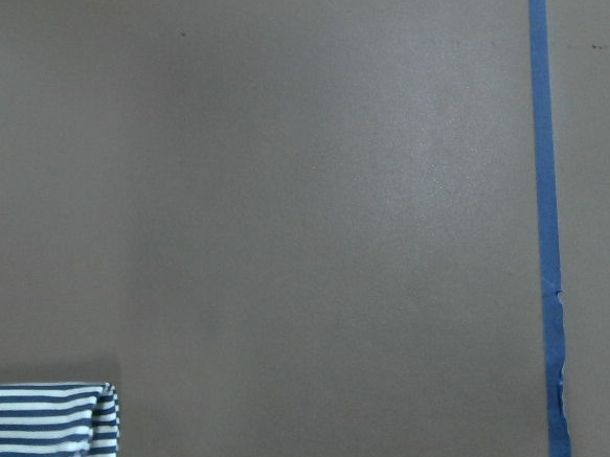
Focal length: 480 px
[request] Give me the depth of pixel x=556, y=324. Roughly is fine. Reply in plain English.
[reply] Depth: 240 mm.
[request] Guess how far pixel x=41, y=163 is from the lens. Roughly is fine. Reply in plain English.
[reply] About 284 mm from the camera.
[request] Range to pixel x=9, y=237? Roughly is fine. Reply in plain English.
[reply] About 272 mm from the camera.
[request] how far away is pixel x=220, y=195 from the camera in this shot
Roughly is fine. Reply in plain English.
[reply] Roughly 271 mm from the viewpoint.
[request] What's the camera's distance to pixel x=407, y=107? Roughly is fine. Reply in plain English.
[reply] 279 mm or so.
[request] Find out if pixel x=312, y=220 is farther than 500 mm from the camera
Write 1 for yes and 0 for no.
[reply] 0
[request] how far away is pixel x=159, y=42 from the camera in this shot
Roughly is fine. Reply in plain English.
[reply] Looks like 303 mm.
